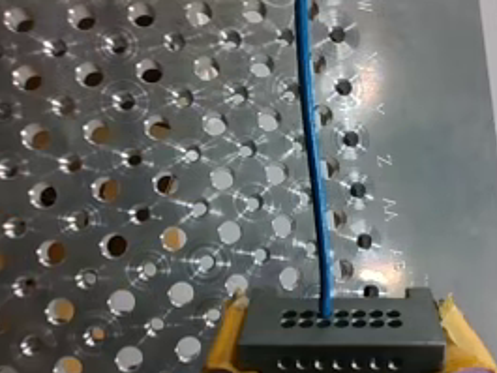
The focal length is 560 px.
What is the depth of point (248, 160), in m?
0.210
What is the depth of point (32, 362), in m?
0.193
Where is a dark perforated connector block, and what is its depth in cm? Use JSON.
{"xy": [377, 342], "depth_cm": 10.9}
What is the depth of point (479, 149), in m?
0.231
